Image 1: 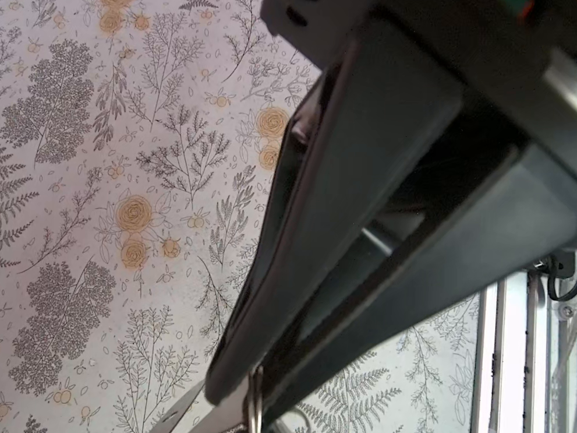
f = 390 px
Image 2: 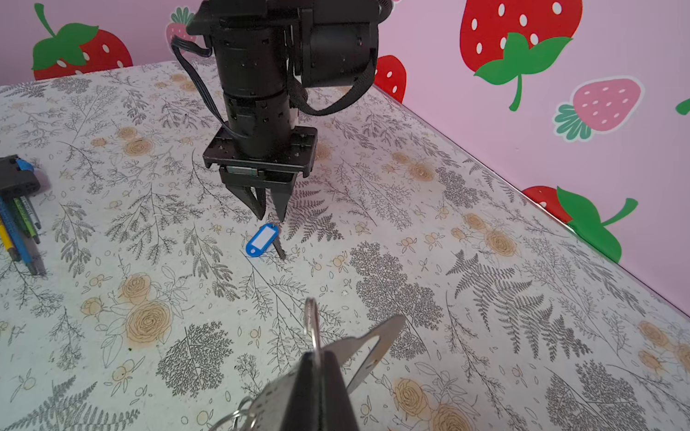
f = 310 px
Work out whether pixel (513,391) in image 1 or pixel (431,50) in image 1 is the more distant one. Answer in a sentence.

Between pixel (431,50) in image 1 and pixel (513,391) in image 1, the one that lies farther from the camera is pixel (513,391) in image 1.

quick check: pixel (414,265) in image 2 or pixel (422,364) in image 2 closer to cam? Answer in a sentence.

Out of pixel (414,265) in image 2 and pixel (422,364) in image 2, closest to the camera is pixel (422,364) in image 2.

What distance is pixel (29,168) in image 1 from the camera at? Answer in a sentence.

Pixel (29,168) in image 1 appears at a camera distance of 0.418 m.

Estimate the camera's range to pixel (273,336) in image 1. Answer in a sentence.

Measured from the camera, pixel (273,336) in image 1 is 0.084 m away.

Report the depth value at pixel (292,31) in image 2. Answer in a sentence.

From the lens, pixel (292,31) in image 2 is about 0.220 m away.

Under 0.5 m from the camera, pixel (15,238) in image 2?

yes

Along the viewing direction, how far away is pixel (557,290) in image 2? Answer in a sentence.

The range from the camera to pixel (557,290) in image 2 is 0.410 m.

